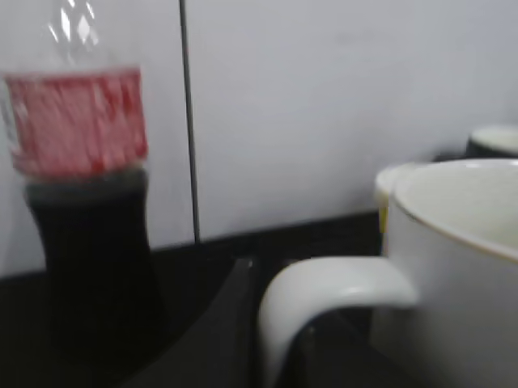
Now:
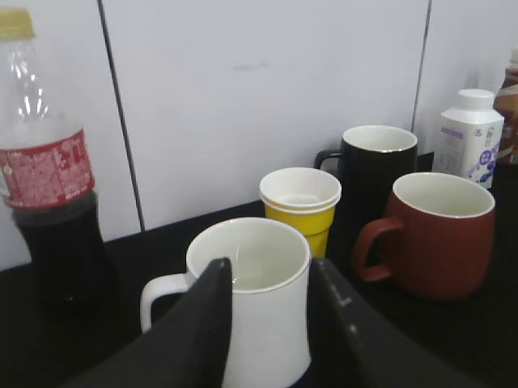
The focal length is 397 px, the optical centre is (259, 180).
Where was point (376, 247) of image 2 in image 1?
out of view
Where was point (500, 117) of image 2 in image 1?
out of view
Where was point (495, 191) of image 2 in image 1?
out of view
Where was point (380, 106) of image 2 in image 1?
out of view
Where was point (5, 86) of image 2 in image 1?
out of view
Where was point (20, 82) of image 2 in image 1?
out of view
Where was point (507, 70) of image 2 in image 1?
out of view
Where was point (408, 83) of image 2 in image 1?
out of view
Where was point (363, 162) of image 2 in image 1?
out of view
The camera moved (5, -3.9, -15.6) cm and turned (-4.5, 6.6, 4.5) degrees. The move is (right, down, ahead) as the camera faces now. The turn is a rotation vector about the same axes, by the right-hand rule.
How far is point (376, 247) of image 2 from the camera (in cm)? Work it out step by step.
Same point in image 1: out of view, so can't triangulate
Depth ≈ 40.2 cm
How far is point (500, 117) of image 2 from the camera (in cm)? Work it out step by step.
Same point in image 1: out of view, so can't triangulate
Depth ≈ 50.6 cm
